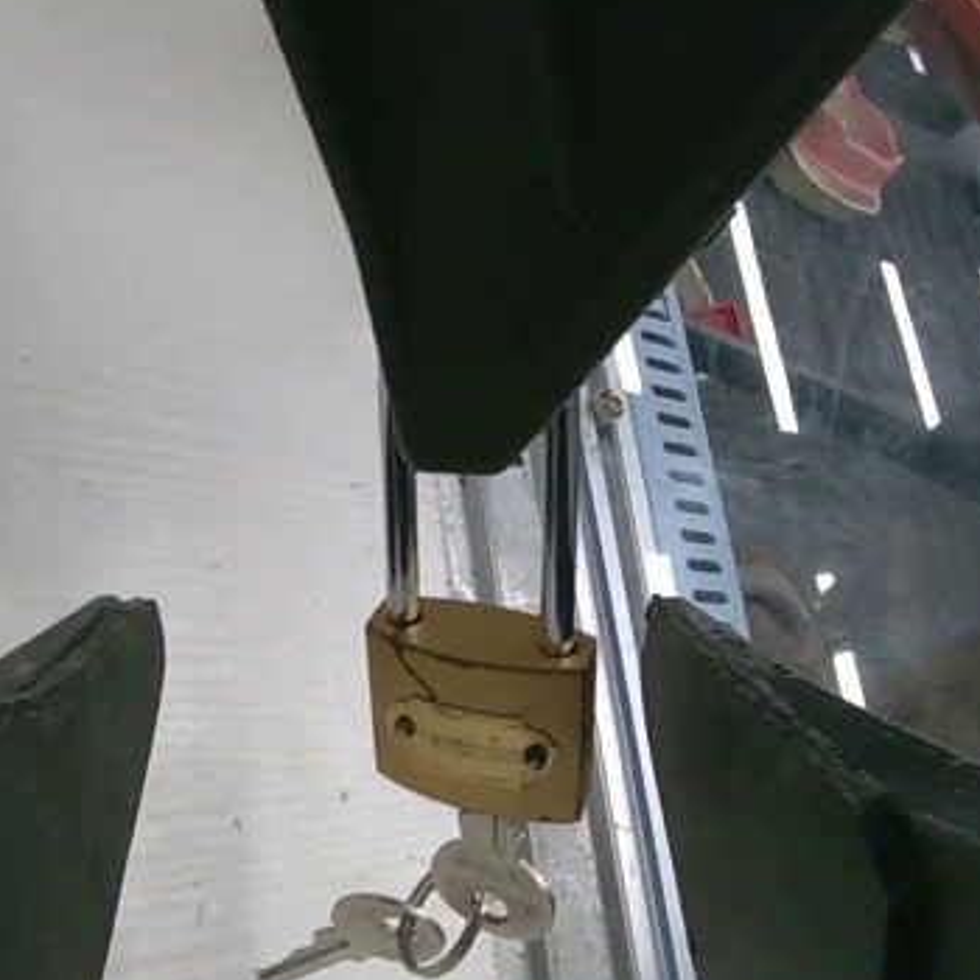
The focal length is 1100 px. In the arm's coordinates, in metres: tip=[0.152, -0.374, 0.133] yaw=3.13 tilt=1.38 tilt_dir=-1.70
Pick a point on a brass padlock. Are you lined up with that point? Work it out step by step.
Brass padlock: at (480, 687)
Spot straight below the gripper: (396, 622)
Offset right in the picture ~ 0.005 m
Offset up in the picture ~ -0.012 m
Picture right, in the arm's axes = (cos(yaw), sin(yaw)) = (cos(3.13), sin(3.13)) = (-1.000, 0.012)
Picture up, in the arm's axes = (-sin(yaw), cos(yaw)) = (-0.012, -1.000)
Move = offset right * picture right + offset up * picture up = 0.005 * (-1.000, 0.012) + (-0.012) * (-0.012, -1.000) = (-0.005, 0.012) m
New position = tip + move = (0.152, -0.374) + (-0.005, 0.012) = (0.147, -0.362) m
Length of the move = sqrt((-0.005)**2 + 0.012**2) = 0.013 m
Lined up (within 0.02 m)? 0.013 < 0.02, so yes
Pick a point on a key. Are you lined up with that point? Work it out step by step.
Key: at (368, 919)
Spot straight below the gripper: (396, 622)
Offset right in the picture ~ 0.020 m (measured in the arm's xy plane; from this camera angle, the point appears left of the landing spot)
Offset up in the picture ~ -0.034 m
Picture right, in the arm's axes = (cos(yaw), sin(yaw)) = (cos(3.13), sin(3.13)) = (-1.000, 0.012)
Picture up, in the arm's axes = (-sin(yaw), cos(yaw)) = (-0.012, -1.000)
Move = offset right * picture right + offset up * picture up = 0.020 * (-1.000, 0.012) + (-0.034) * (-0.012, -1.000) = (-0.020, 0.034) m
New position = tip + move = (0.152, -0.374) + (-0.020, 0.034) = (0.132, -0.340) m
Length of the move = sqrt((-0.020)**2 + 0.034**2) = 0.039 m
Lined up (within 0.02 m)? 0.039 >= 0.02, so no
